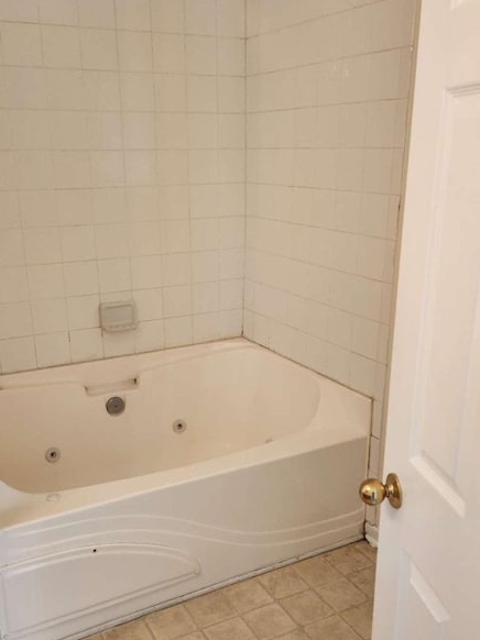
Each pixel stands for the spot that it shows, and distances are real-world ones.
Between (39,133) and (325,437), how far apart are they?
1.63 meters

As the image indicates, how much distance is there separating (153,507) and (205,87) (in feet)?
6.04

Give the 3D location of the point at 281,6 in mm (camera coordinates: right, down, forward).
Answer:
(163, -1239, 2718)

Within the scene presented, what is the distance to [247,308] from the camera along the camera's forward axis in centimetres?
322

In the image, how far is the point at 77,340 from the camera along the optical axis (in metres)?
2.88

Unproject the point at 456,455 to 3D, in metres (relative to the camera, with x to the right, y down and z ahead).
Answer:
(0.31, 0.19, 0.92)

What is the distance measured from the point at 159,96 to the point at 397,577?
2.30 m

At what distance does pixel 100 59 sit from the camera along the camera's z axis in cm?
271

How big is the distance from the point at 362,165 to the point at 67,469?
170cm

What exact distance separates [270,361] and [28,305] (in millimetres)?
1088

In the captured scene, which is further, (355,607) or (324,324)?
(324,324)

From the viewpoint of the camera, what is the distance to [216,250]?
123 inches

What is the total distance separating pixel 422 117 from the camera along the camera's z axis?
38.7 inches

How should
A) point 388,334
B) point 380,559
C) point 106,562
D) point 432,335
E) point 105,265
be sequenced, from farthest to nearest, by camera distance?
point 105,265 → point 388,334 → point 106,562 → point 380,559 → point 432,335

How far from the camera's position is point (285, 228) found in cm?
286

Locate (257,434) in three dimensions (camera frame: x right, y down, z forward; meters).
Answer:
(0.08, 0.54, 3.05)

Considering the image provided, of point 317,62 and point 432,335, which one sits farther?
point 317,62

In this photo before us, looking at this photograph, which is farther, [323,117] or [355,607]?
[323,117]

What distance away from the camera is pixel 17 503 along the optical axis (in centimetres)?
192

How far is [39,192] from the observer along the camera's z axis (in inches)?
106

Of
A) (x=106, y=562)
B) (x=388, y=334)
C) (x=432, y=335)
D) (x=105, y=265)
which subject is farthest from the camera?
(x=105, y=265)

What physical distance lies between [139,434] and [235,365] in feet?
1.84

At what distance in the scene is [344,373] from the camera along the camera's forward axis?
2.60 metres
